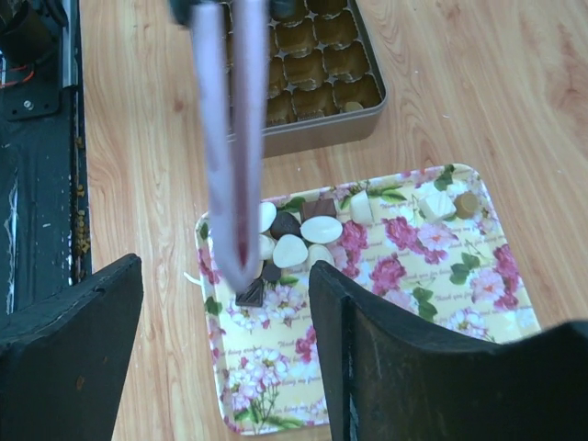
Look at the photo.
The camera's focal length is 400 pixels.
* **the floral tray at 406,276 distance from fingertips:** 291 millimetres
